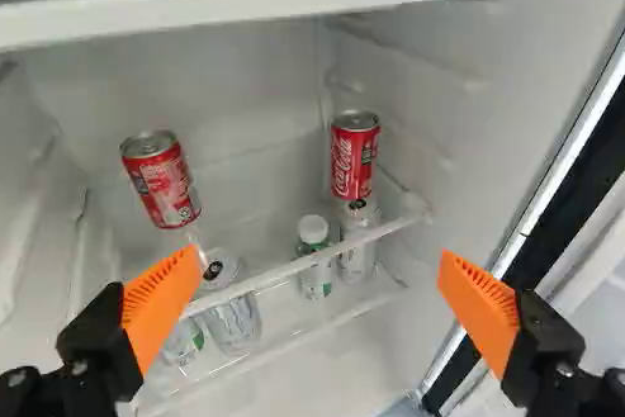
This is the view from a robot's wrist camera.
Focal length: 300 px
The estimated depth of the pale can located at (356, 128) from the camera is 334 millimeters.
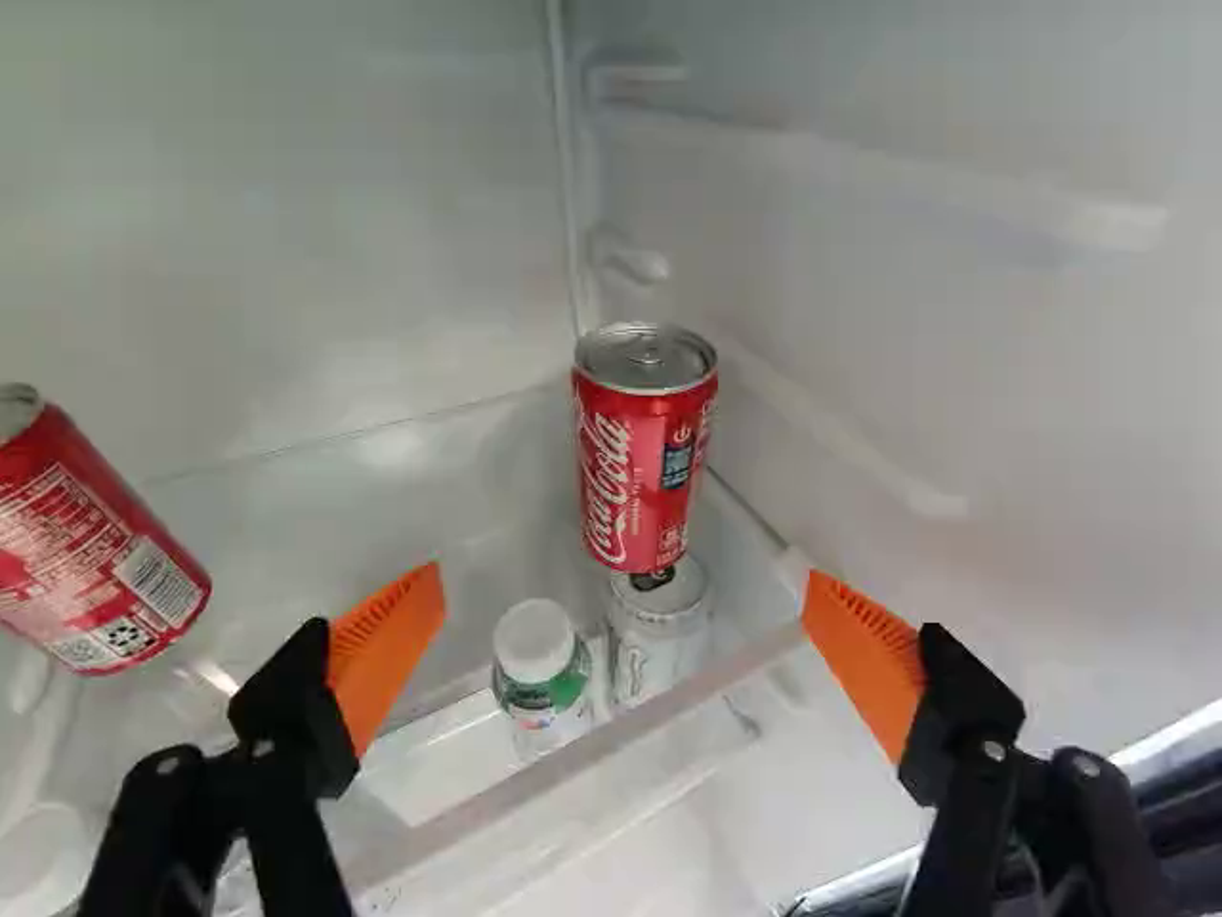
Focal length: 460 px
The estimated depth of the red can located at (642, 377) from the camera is 159 millimeters.
